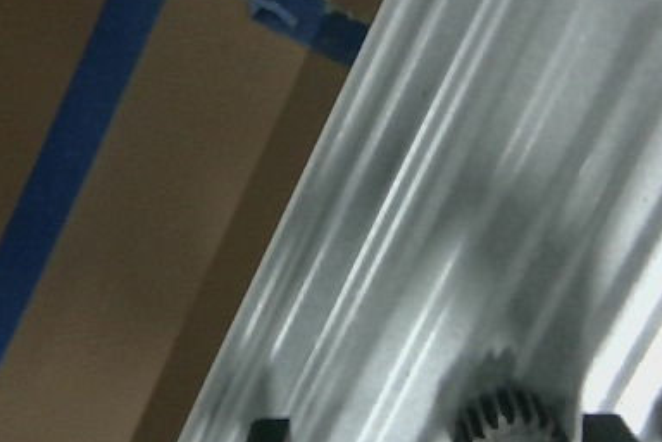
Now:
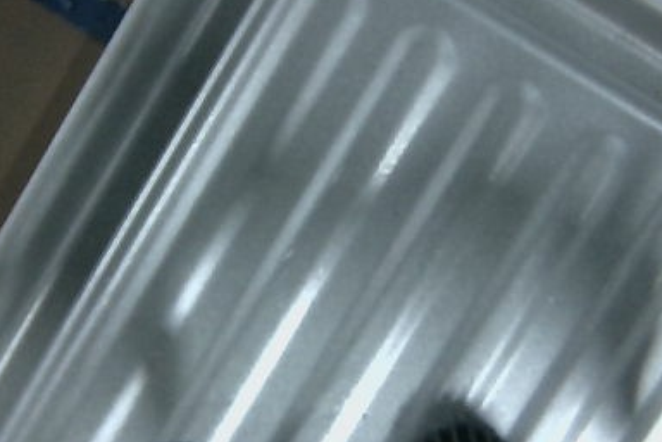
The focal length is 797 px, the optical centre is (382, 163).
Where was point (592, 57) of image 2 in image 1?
out of view
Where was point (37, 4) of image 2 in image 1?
[261, 25]
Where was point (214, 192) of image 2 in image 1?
[459, 198]
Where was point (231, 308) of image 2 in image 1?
[485, 312]
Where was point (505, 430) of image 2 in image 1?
out of view
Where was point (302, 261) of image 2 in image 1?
[554, 259]
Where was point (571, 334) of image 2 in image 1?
out of view
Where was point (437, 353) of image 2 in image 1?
out of view
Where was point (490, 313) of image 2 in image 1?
out of view
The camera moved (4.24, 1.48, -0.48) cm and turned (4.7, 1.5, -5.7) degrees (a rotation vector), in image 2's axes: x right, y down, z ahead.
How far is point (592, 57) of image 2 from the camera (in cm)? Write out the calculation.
Same point in image 1: out of view, so can't triangulate
Estimated depth ≈ 15.4 cm
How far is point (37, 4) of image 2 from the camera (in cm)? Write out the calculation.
Same point in image 1: (261, 25)
Lens distortion: small
With the camera's turn undone = (261, 25) rotated by (-4.7, -1.5, 5.7) degrees = (252, 79)
Parallax in x = 252 - 37 = 215 px
Pixels from centre = 252 - 382 = -130 px
Depth = (focal length × move right - pixels from centre × move ahead) / parallax = (797 × 4.24 - (-130) × (-0.48)) / 215 = (3379.28 - 62.4) / 215 = 3316.88 / 215 = 15.4 cm
